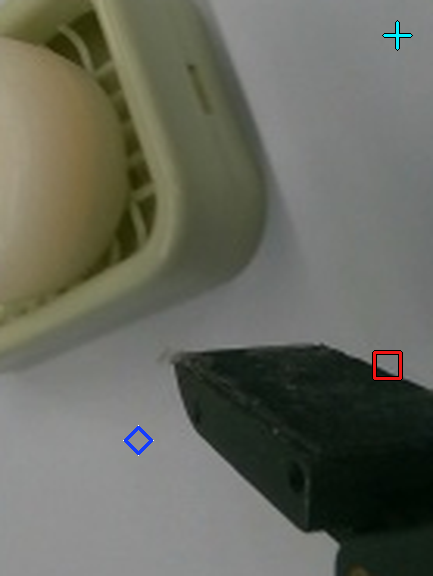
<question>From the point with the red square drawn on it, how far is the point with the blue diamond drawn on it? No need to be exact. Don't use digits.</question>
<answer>Three inches</answer>
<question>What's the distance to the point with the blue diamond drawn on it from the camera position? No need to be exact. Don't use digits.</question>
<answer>Eight inches</answer>
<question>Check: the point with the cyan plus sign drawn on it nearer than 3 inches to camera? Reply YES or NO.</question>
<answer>NO</answer>
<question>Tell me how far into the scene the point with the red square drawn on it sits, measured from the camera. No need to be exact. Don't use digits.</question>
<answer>Six inches</answer>
